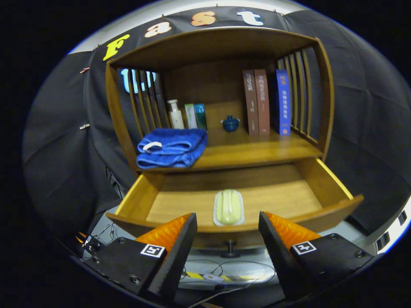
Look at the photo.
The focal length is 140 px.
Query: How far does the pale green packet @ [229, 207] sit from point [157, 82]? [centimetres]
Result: 65 cm
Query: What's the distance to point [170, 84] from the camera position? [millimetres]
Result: 575 mm
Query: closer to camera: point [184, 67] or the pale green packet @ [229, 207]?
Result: the pale green packet @ [229, 207]
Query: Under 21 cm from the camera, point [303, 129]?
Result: no
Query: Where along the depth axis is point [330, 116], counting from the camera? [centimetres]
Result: 22 cm
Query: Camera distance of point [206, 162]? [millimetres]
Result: 359 mm
